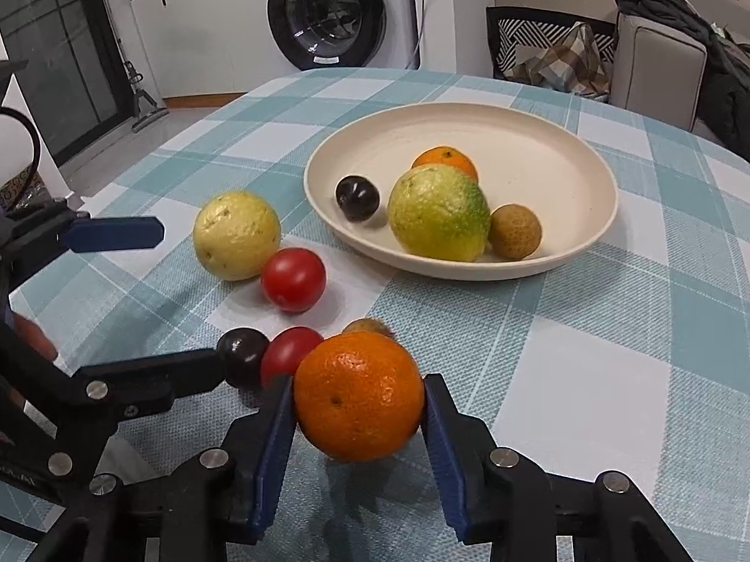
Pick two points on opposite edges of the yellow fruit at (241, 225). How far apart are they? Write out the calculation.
True span ≈ 4.7 cm
Edge pixels: (207, 270), (262, 198)
Apparent span = √((262 − 207)² + (270 − 198)²) = 91 px
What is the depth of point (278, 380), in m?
0.12
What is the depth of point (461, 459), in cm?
8.0
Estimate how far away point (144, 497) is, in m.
0.07
